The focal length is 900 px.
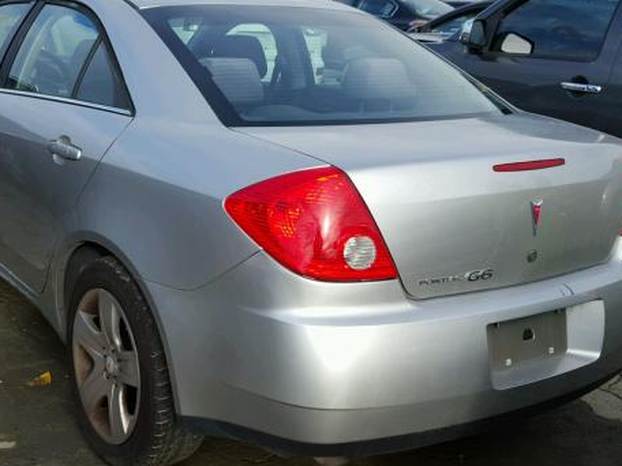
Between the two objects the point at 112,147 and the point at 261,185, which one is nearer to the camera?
the point at 261,185

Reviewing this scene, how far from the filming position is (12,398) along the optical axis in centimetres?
331

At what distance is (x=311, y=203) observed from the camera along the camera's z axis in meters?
2.25

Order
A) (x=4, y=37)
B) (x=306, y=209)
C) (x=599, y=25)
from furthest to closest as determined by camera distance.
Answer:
(x=599, y=25) > (x=4, y=37) > (x=306, y=209)

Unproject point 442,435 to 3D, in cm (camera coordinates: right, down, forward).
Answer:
(35, 54, 243)

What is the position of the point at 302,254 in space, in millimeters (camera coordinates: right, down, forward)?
(-22, 52, 2237)

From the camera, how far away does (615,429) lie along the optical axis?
3.35 meters

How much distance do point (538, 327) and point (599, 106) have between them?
8.62 ft

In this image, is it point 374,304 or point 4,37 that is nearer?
point 374,304

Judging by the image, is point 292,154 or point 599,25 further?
point 599,25

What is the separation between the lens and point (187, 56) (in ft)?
9.29

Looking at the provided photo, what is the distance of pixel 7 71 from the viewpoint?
368 cm

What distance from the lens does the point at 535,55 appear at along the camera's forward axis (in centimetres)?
533

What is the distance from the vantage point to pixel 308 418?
2.25 metres

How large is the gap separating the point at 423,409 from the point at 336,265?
0.44m

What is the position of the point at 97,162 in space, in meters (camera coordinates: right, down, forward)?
(-0.67, -0.22, 2.80)

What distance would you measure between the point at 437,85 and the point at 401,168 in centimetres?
101

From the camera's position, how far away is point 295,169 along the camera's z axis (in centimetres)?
230

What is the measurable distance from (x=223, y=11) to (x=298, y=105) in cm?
61

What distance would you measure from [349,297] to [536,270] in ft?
2.07

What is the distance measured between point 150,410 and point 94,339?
0.39 metres

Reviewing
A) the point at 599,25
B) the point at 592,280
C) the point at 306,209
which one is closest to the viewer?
the point at 306,209

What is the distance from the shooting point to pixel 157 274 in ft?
8.12
